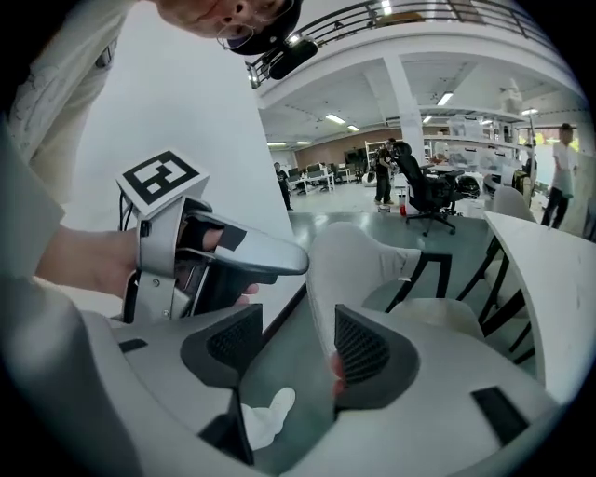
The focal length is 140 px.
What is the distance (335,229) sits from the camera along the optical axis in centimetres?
30.2

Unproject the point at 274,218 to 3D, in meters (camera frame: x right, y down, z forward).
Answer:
(-0.140, -0.104, 0.828)

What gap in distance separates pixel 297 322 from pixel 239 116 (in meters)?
1.328

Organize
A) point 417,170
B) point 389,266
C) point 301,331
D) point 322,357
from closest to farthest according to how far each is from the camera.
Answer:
point 389,266
point 322,357
point 301,331
point 417,170

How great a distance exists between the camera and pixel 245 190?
0.665 metres

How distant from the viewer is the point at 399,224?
1760 mm

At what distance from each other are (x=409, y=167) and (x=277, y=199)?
142.2cm

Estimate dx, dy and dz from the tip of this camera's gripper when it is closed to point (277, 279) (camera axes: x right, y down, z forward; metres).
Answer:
(-0.121, 0.226, 0.780)

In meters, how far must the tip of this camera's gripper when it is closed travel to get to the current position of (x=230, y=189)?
0.643

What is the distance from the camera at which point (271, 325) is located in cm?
85.6

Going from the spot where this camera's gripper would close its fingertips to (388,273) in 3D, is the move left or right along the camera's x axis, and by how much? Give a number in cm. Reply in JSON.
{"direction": "right", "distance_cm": 31.1}

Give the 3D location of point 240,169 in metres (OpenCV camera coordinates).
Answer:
(-0.281, -0.330, 0.631)

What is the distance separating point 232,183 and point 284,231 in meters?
0.429

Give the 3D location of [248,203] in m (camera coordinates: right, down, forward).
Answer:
(-0.251, -0.164, 0.684)

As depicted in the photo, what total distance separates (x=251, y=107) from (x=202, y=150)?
1.363 feet

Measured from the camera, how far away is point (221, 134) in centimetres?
52.3

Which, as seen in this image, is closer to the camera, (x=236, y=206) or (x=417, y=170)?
(x=236, y=206)

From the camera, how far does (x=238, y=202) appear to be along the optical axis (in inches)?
25.38

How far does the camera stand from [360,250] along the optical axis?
35.1 centimetres

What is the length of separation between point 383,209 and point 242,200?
2.416 meters

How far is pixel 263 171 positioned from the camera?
28.98 inches

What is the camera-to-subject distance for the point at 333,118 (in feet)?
11.315

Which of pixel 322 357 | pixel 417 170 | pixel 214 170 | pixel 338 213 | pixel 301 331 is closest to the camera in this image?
pixel 214 170

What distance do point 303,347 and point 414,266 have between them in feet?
2.614

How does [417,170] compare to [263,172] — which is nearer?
[263,172]

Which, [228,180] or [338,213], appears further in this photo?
[338,213]

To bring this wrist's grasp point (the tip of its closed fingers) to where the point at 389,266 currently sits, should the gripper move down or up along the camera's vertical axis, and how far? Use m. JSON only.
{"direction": "down", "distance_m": 0.049}
